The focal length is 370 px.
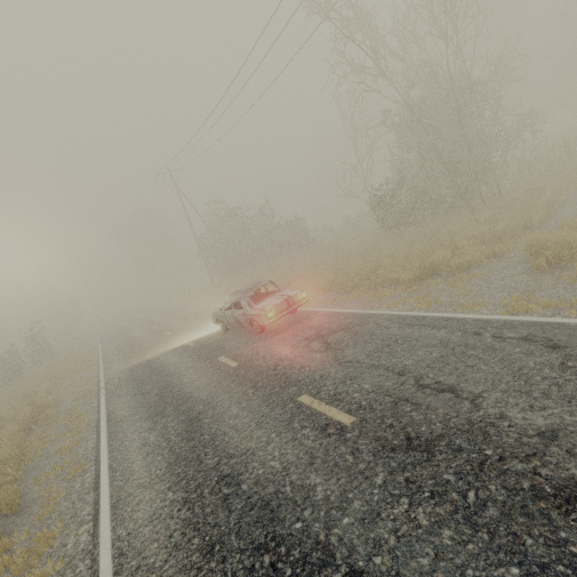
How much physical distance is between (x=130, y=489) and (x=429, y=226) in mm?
16158

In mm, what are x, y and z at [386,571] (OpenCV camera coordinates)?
(820, 2378, 2908)

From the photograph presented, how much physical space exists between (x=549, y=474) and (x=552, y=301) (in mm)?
4732

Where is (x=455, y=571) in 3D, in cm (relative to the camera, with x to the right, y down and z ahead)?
(129, 221, 272)

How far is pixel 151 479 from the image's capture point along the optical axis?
5818mm

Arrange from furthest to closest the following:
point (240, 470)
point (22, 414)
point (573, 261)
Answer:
point (22, 414) > point (573, 261) > point (240, 470)

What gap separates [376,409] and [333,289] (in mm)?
9191

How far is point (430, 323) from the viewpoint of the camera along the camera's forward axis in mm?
7598

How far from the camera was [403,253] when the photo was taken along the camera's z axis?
47.4 ft

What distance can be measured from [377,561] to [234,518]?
74.4 inches

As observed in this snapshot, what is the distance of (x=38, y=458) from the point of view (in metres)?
9.44

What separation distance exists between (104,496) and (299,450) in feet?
12.3

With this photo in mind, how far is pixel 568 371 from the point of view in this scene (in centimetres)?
454

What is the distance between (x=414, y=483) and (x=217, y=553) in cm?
227

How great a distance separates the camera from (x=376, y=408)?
523 cm

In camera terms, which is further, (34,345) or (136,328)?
(34,345)

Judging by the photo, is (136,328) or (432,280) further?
(136,328)

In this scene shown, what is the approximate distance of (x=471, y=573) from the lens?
8.77 feet

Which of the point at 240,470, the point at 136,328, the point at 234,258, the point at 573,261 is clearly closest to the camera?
the point at 240,470

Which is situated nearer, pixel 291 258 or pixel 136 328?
pixel 136 328
